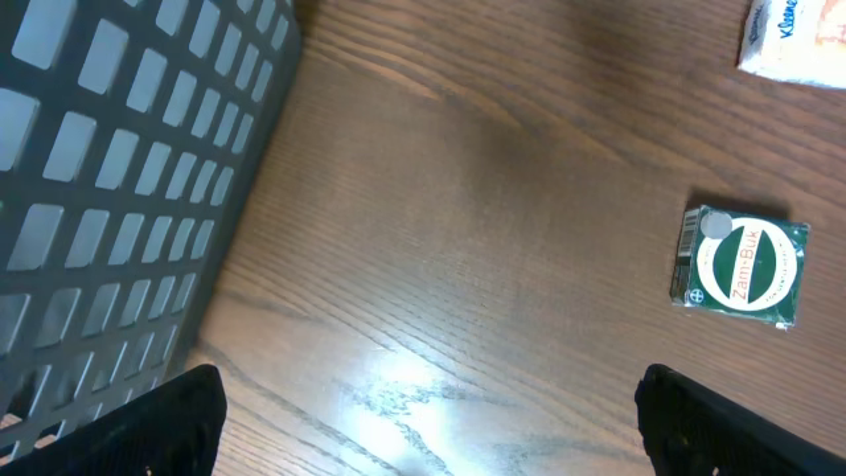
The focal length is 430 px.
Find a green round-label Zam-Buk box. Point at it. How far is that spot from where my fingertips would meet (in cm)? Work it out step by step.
Where the fingertips would meet: pixel (421, 391), depth ~ 9.5 cm
Green round-label Zam-Buk box: pixel (742, 250), depth ~ 25.7 cm
Ahead = object depth - fingertip depth = 25.7 - 9.5 = 16.2 cm
Right of the fingertips ~ 19.2 cm
Down from the fingertips ~ -2.7 cm
Distance = sqrt(ahead**2 + right**2 + down**2) = sqrt(16.2**2 + 19.2**2 + (-2.7)**2) = 25.3 cm
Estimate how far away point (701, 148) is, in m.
0.286
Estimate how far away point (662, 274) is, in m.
0.285
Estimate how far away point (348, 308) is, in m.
0.311
